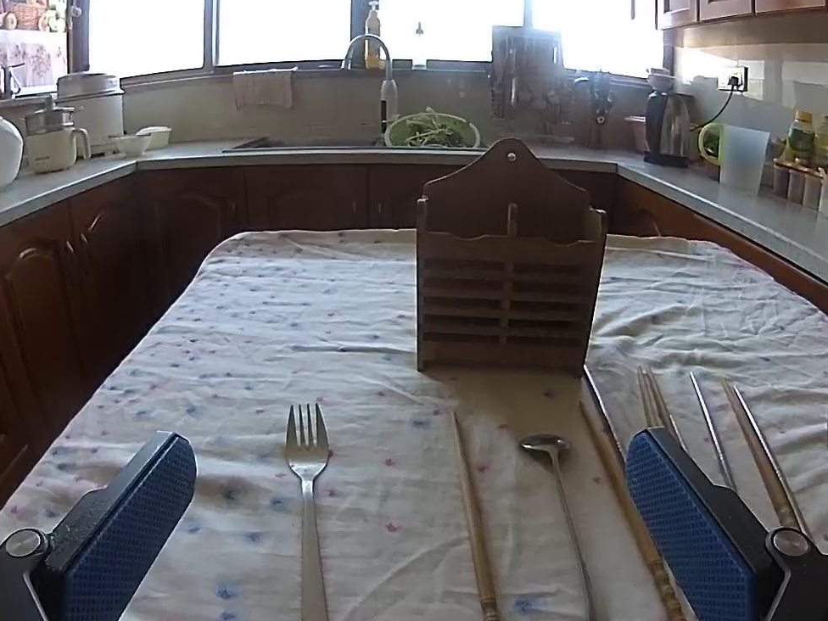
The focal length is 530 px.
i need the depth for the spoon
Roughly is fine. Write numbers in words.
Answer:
thirty-two centimetres
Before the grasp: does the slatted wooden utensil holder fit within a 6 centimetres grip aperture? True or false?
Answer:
false
